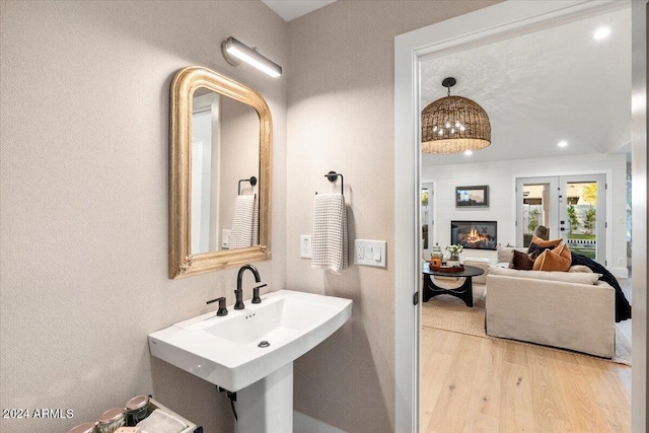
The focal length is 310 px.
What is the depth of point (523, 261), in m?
3.730
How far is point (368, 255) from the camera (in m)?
1.594
